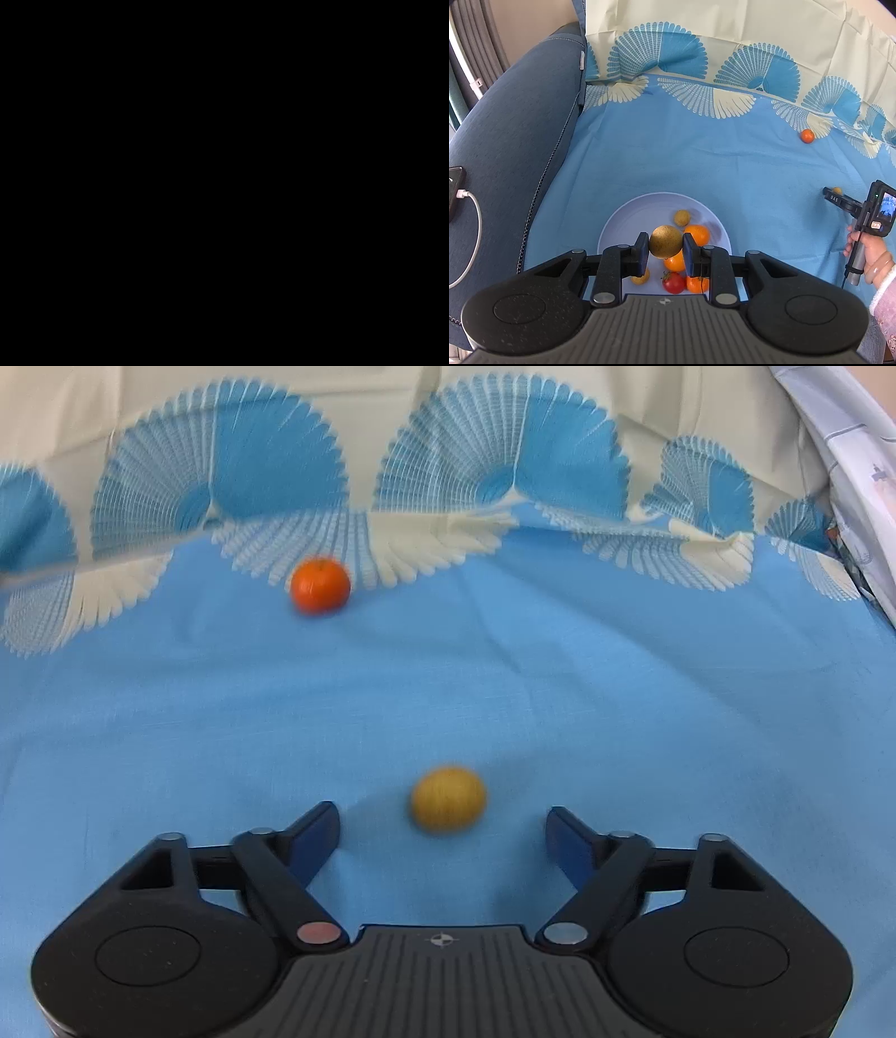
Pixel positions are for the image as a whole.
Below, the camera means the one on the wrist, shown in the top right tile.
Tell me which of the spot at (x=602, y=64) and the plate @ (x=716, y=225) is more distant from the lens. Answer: The spot at (x=602, y=64).
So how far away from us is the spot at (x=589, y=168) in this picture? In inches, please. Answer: About 14.2 inches.
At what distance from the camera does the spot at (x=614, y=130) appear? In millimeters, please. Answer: About 415 millimeters.
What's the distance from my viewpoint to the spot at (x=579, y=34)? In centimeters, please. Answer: About 41.6 centimeters.
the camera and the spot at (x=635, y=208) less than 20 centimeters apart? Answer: No.
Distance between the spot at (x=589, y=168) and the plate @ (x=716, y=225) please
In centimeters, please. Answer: About 24.1 centimeters.
